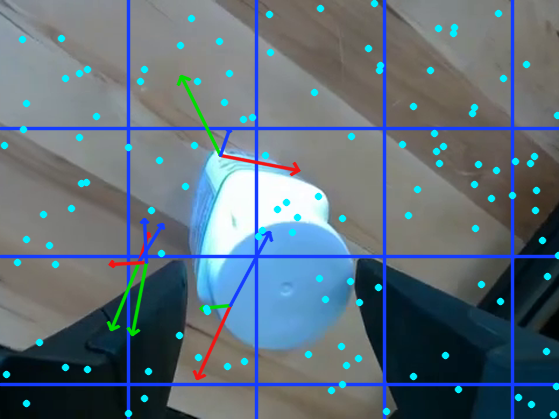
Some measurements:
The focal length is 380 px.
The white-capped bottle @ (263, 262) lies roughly 20 millimeters from the fingertips.
